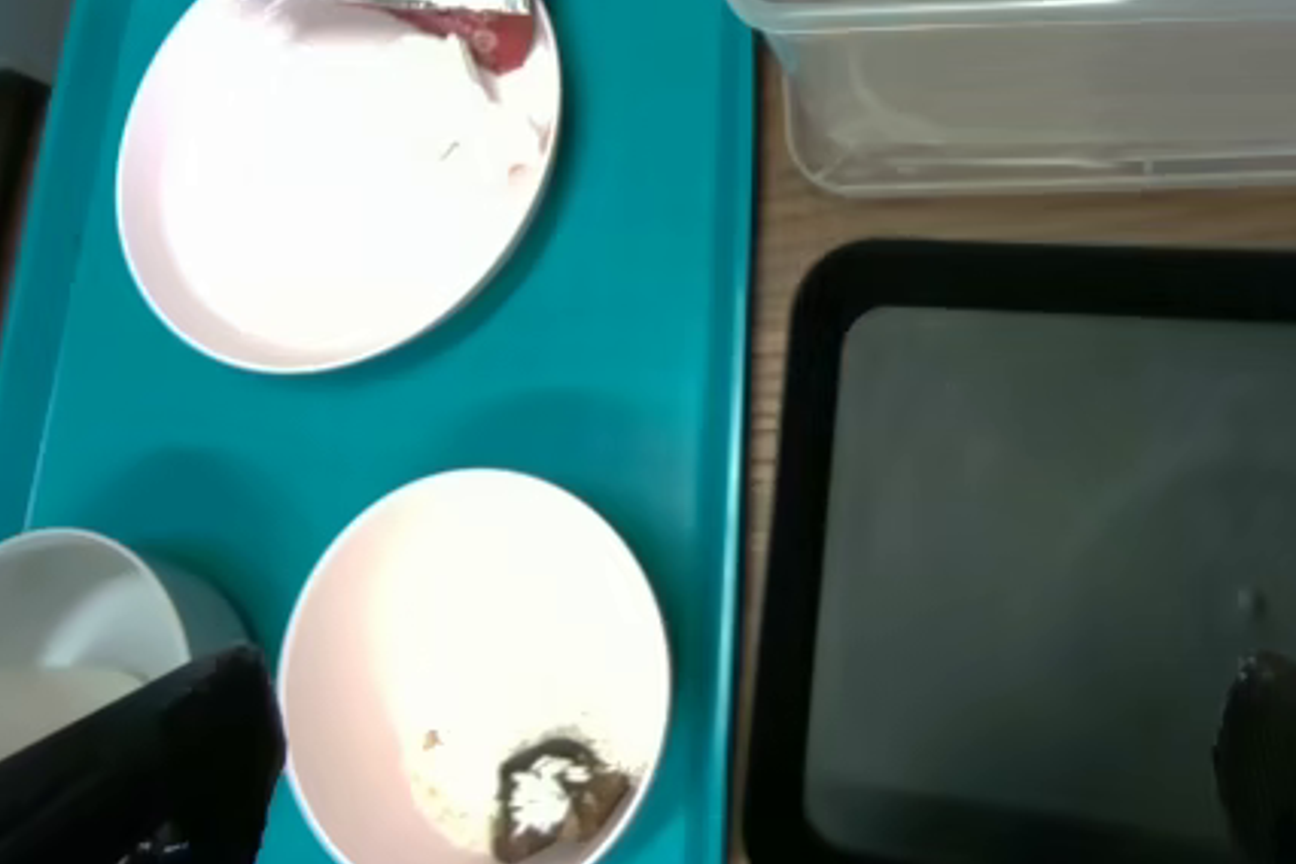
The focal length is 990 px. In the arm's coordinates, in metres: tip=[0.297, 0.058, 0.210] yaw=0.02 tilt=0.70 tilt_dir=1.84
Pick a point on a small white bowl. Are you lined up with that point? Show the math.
Small white bowl: at (479, 619)
Spot straight below the gripper: (891, 623)
Offset right in the image ≈ -0.126 m
Offset up in the image ≈ 0.000 m
Image right, in the arm's axes = (cos(yaw), sin(yaw)) = (cos(0.02), sin(0.02)) = (1.000, 0.020)
Image up, in the arm's axes = (-sin(yaw), cos(yaw)) = (-0.020, 1.000)
Move = offset right × image right + offset up × image up = -0.126 × (1.000, 0.020) + 0.000 × (-0.020, 1.000) = (-0.126, -0.003) m
Target = tip + move = (0.297, 0.058) + (-0.126, -0.003) = (0.171, 0.055) m
Distance to move = √((-0.126)² + (-0.003)²) = 0.126 m
Lined up (within 0.02 m)? 0.126 ≥ 0.02, so no
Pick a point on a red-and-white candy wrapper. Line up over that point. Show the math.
Red-and-white candy wrapper: at (497, 34)
Spot straight below the gripper: (891, 623)
Offset right in the image ≈ -0.137 m
Offset up in the image ≈ 0.206 m
Image right, in the arm's axes = (cos(yaw), sin(yaw)) = (cos(0.02), sin(0.02)) = (1.000, 0.020)
Image up, in the arm's axes = (-sin(yaw), cos(yaw)) = (-0.020, 1.000)
Move = offset right × image right + offset up × image up = -0.137 × (1.000, 0.020) + 0.206 × (-0.020, 1.000) = (-0.141, 0.203) m
Target = tip + move = (0.297, 0.058) + (-0.141, 0.203) = (0.156, 0.261) m
Distance to move = √((-0.141)² + 0.203²) = 0.247 m
Lined up before moving (within 0.02 m)? 0.247 ≥ 0.02, so no
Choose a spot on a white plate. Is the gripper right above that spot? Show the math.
White plate: at (314, 238)
Spot straight below the gripper: (891, 623)
Offset right in the image ≈ -0.215 m
Offset up in the image ≈ 0.138 m
Image right, in the arm's axes = (cos(yaw), sin(yaw)) = (cos(0.02), sin(0.02)) = (1.000, 0.020)
Image up, in the arm's axes = (-sin(yaw), cos(yaw)) = (-0.020, 1.000)
Move = offset right × image right + offset up × image up = -0.215 × (1.000, 0.020) + 0.138 × (-0.020, 1.000) = (-0.218, 0.134) m
Target = tip + move = (0.297, 0.058) + (-0.218, 0.134) = (0.079, 0.192) m
Distance to move = √((-0.218)² + 0.134²) = 0.256 m
Lined up (within 0.02 m)? 0.256 ≥ 0.02, so no
